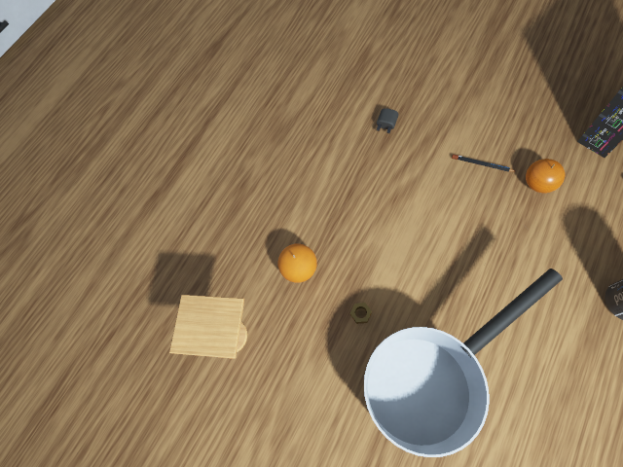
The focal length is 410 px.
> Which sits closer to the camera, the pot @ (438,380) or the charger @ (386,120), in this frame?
The pot.
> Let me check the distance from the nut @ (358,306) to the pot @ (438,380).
About 172 mm.
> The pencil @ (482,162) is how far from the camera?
About 783 mm.
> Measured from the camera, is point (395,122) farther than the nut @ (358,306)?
Yes.
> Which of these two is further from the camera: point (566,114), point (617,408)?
Point (566,114).
